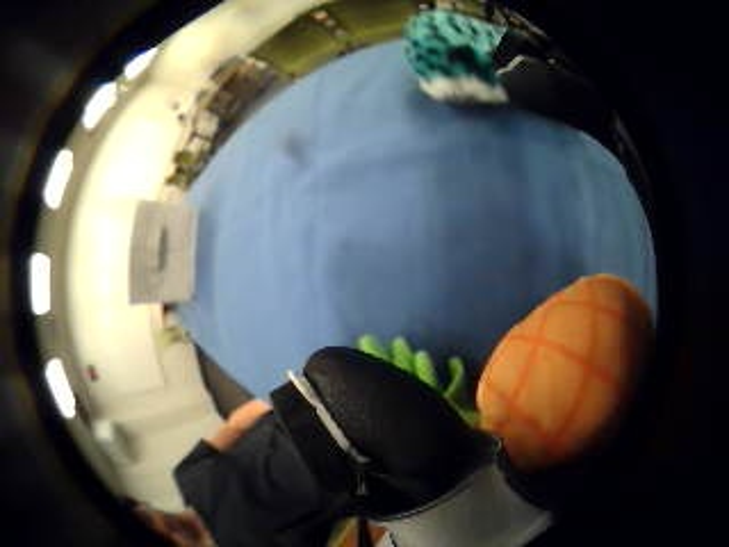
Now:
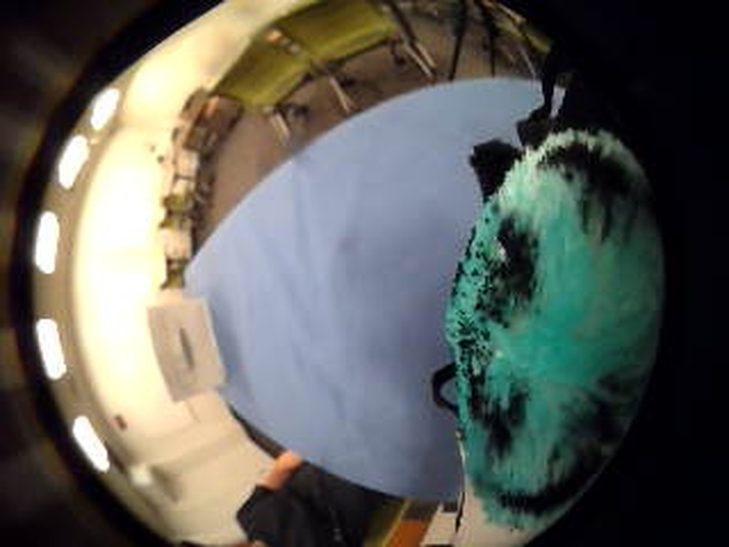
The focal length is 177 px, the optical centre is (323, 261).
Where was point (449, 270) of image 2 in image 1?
[443, 99]
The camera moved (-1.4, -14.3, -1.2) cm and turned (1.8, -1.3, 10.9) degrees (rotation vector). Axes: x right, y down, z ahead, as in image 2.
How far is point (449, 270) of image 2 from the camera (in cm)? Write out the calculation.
In image 1: (443, 99)
Lens distortion: too large to triangulate
Estimated depth ≈ 10.0 cm
